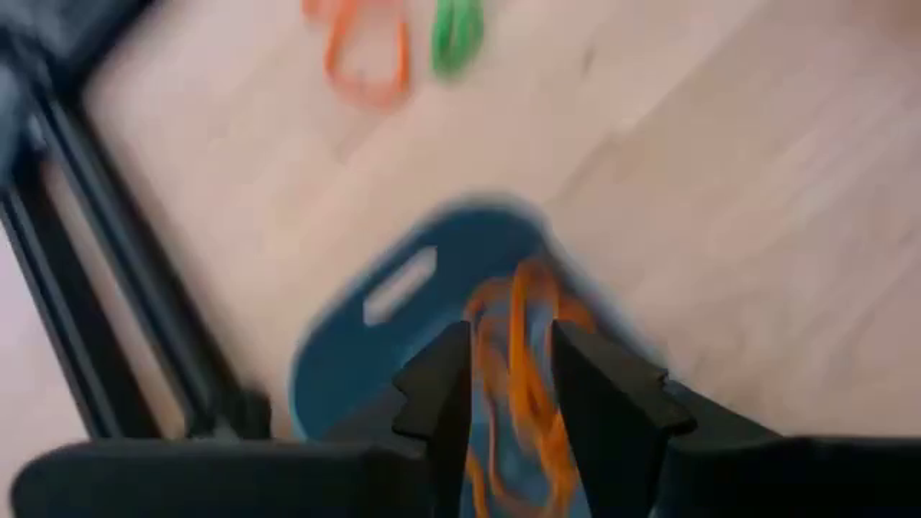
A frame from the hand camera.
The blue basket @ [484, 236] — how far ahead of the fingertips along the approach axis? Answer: 0.061 m.
